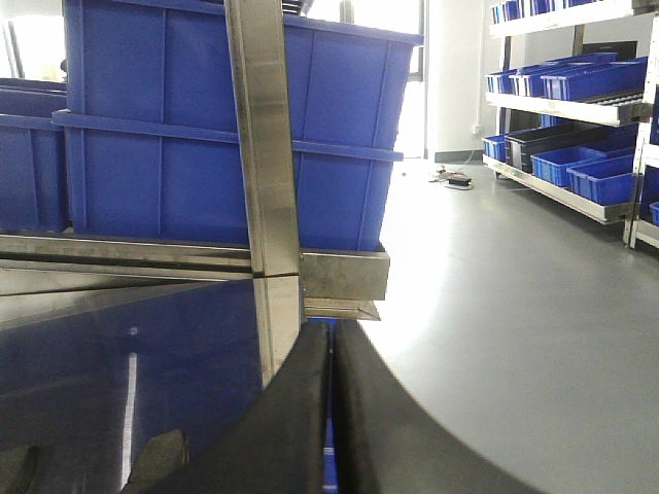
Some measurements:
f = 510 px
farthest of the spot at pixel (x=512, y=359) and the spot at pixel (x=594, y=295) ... the spot at pixel (x=594, y=295)
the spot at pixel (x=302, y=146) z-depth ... 0.7 m
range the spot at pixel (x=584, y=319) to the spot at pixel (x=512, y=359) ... 0.5 m
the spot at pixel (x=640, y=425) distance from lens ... 1.7 m
